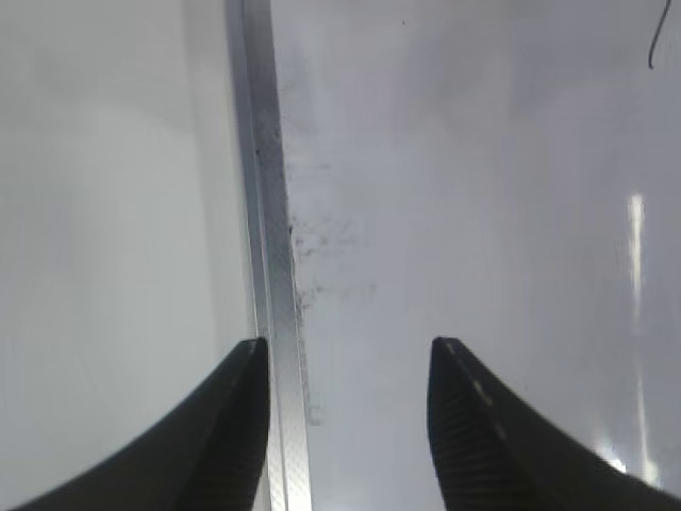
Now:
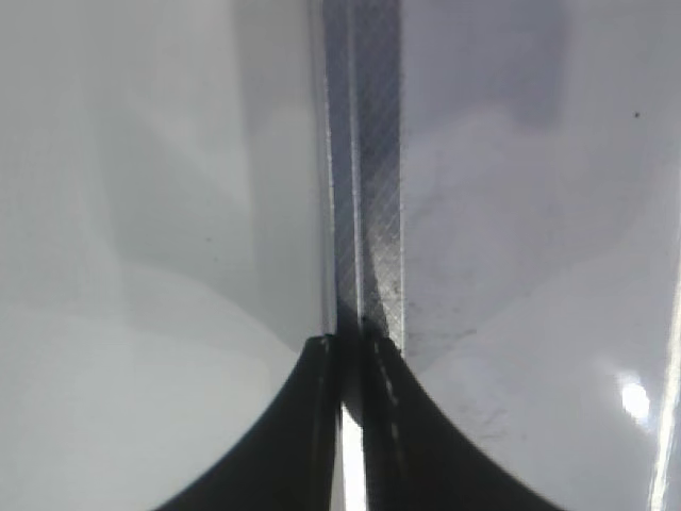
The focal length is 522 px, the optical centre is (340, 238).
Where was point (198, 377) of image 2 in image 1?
[154, 197]
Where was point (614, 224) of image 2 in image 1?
[404, 111]
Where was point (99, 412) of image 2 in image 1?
[91, 216]
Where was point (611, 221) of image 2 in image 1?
[402, 109]
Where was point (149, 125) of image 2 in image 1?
[130, 40]
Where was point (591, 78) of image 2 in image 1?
[377, 25]
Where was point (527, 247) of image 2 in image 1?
[353, 122]
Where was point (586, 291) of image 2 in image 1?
[393, 152]
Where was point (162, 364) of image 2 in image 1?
[131, 186]
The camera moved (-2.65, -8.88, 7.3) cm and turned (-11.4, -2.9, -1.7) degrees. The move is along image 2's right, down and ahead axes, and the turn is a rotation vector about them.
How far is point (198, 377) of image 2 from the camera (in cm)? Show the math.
In image 1: (154, 197)
Lens distortion: small
Corrected for the turn = (154, 197) rotated by (11.4, 2.9, 1.7) degrees = (180, 86)
Disparity in y = 86 − 377 = -291 px
Pixels from centre = 86 − 238 = -152 px
Depth = (focal length × move down − pixels from centre × move ahead) ÷ disparity = (522 × (-8.88) − (-152) × 7.3) ÷ (-291) = (-4635.36 − (-1109.6)) ÷ (-291) = -3525.76 ÷ (-291) = 12.1 cm
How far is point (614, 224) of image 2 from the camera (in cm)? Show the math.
In image 1: (404, 111)
Lens distortion: small
Corrected for the turn = (404, 111) rotated by (11.4, 2.9, 1.7) degrees = (442, -5)
Disparity in y = -5 − 224 = -229 px
Pixels from centre = -5 − 238 = -243 px
Depth = (focal length × move down − pixels from centre × move ahead) ÷ disparity = (522 × (-8.88) − (-243) × 7.3) ÷ (-229) = (-4635.36 − (-1773.9)) ÷ (-229) = -2861.46 ÷ (-229) = 12.5 cm
